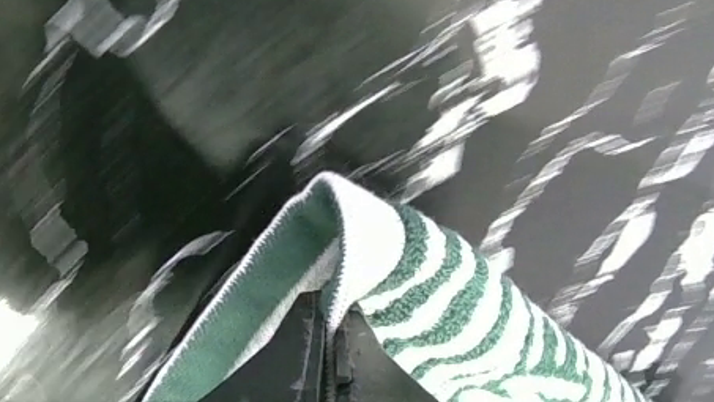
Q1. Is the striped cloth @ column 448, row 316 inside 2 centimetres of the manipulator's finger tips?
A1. No

